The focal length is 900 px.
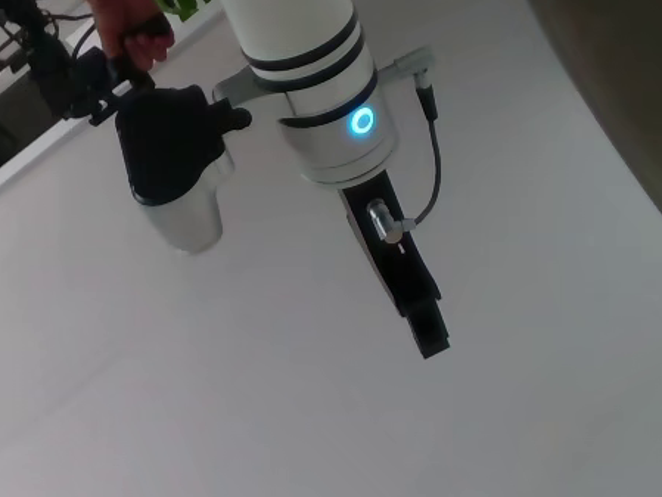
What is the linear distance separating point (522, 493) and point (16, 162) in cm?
70.3

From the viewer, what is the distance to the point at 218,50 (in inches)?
40.04

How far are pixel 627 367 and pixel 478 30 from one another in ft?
1.174

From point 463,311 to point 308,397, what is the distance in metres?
0.138

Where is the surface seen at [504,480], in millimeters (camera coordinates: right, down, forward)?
(117, 156, 621)

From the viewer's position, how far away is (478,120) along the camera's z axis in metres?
0.780

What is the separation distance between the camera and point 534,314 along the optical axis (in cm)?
67.0

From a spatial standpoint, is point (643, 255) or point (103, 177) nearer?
point (643, 255)

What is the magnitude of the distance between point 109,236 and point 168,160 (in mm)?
418

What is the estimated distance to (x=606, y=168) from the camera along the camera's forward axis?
706 millimetres

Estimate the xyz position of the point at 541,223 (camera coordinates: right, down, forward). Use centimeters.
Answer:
(16.3, -2.0, 70.3)

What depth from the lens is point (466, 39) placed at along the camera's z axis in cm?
83.4

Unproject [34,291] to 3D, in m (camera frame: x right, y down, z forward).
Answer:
(-0.304, 0.044, 0.917)

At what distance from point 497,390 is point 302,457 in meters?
0.154

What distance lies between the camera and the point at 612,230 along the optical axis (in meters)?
0.678

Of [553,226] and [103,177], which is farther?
[103,177]

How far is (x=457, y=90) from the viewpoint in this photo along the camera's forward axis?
808 mm

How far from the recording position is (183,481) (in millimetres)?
715

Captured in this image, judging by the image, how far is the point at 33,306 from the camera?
2.974ft

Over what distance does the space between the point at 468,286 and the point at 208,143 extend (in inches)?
10.71

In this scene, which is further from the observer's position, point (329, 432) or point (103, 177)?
point (103, 177)
